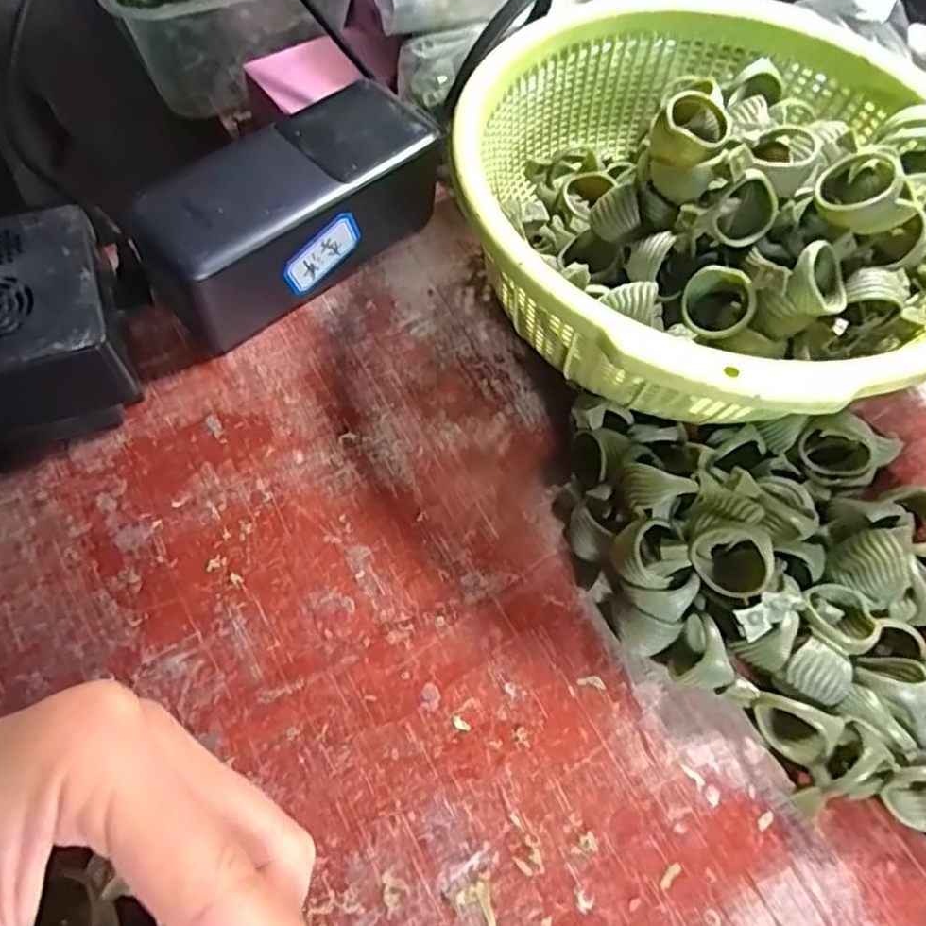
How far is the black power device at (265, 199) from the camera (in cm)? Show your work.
Edges: (152, 293), (435, 123)
Actual size ≈ 14.3 cm
Size in pixels = √((435 − 152)² + (293 − 123)²) = 330 px
Focal length ≈ 670 px
Distance = focal length × actual size ÷ size in pixels = 670 × 14.3 ÷ 330 = 29.0 cm
